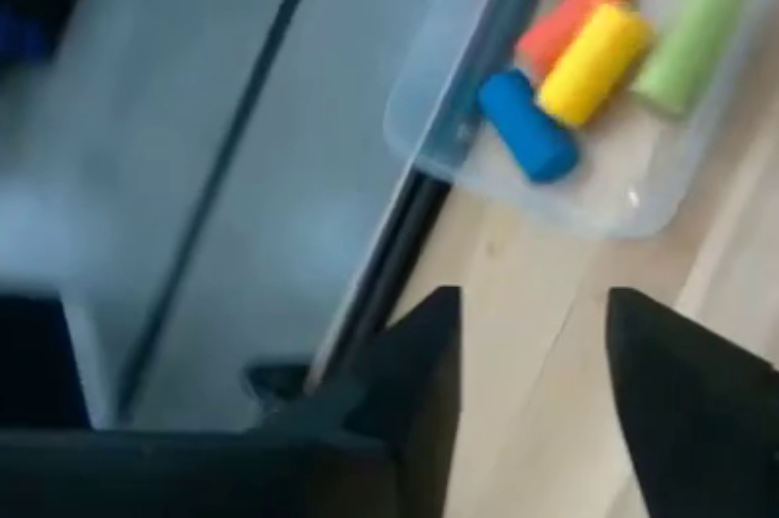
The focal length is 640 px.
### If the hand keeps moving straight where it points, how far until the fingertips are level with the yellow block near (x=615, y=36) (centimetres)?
22.6 centimetres

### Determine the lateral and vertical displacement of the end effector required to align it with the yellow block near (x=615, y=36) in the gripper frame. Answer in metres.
right by 0.067 metres and up by 0.028 metres

